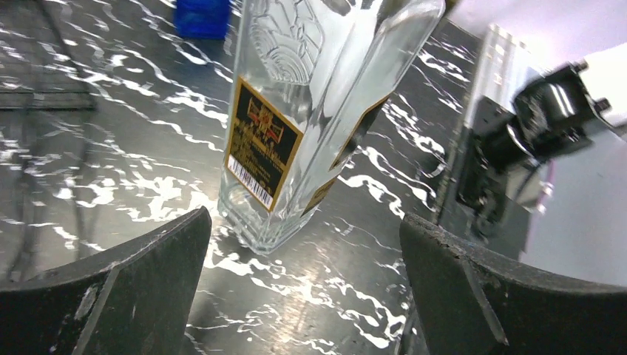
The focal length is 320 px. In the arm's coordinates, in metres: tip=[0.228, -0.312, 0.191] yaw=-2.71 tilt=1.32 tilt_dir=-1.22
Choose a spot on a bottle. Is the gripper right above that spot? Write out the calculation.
Bottle: pixel (325, 55)
Spot straight below the gripper: (248, 272)
Gap right in the image ≈ -0.009 m, after correcting for the viewing angle (in raw pixels, the point is right of the landing spot)
Gap up in the image ≈ 0.044 m
Image right, in the arm's axes = (cos(yaw), sin(yaw)) = (cos(-2.71), sin(-2.71)) = (-0.908, -0.418)
Image up, in the arm's axes = (-sin(yaw), cos(yaw)) = (0.418, -0.908)
Move = gap right × image right + gap up × image up = -0.009 × (-0.908, -0.418) + 0.044 × (0.418, -0.908) = (0.027, -0.036) m
Goal = tip + move = (0.228, -0.312) + (0.027, -0.036) = (0.255, -0.348) m
Distance to move = √(0.027² + (-0.036)²) = 0.045 m
Lined up (within 0.02 m)? 0.045 ≥ 0.02, so no
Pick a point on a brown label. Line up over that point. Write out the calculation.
Brown label: pixel (367, 120)
Spot straight below the gripper: (248, 272)
Gap right in the image ≈ 0.030 m
Gap up in the image ≈ 0.051 m
Image right, in the arm's axes = (cos(yaw), sin(yaw)) = (cos(-2.71), sin(-2.71)) = (-0.908, -0.418)
Image up, in the arm's axes = (-sin(yaw), cos(yaw)) = (0.418, -0.908)
Move = gap right × image right + gap up × image up = 0.030 × (-0.908, -0.418) + 0.051 × (0.418, -0.908) = (-0.006, -0.059) m
Goal = tip + move = (0.228, -0.312) + (-0.006, -0.059) = (0.222, -0.371) m
Distance to move = √((-0.006)² + (-0.059)²) = 0.059 m
Lined up to begin with (within 0.02 m)? 0.059 ≥ 0.02, so no
